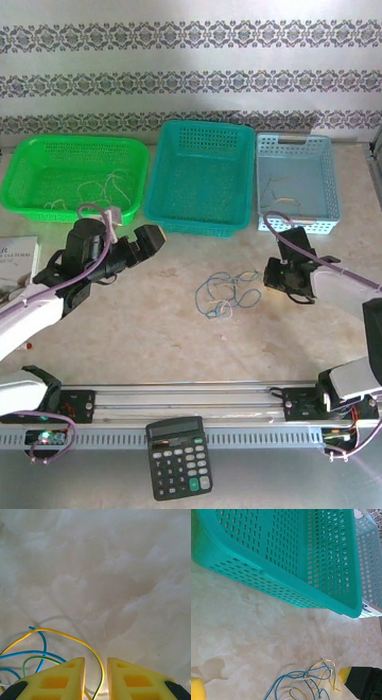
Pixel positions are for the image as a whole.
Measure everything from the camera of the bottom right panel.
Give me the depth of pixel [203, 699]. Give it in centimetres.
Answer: 9.7
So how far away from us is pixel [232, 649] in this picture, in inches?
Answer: 10.0
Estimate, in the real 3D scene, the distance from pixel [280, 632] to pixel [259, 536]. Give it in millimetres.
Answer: 160
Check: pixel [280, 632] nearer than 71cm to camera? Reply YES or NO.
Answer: YES
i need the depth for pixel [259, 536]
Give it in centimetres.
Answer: 33.6
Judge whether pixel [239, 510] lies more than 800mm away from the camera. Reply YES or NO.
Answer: NO
